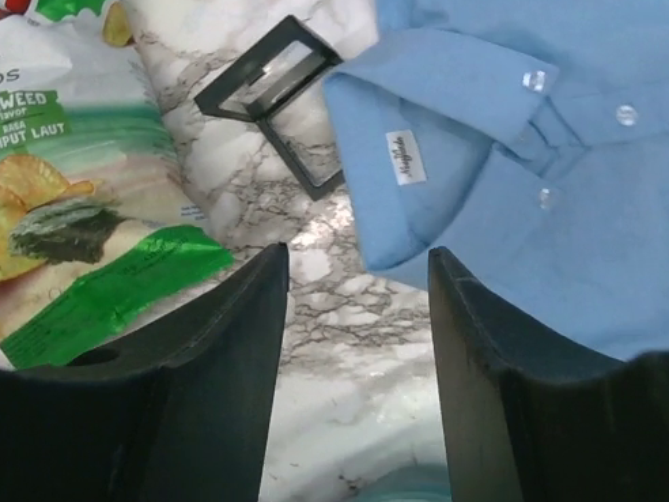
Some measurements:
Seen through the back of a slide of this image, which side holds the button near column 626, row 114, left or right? left
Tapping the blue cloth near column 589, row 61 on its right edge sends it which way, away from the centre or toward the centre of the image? toward the centre
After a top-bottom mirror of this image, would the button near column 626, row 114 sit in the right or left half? right
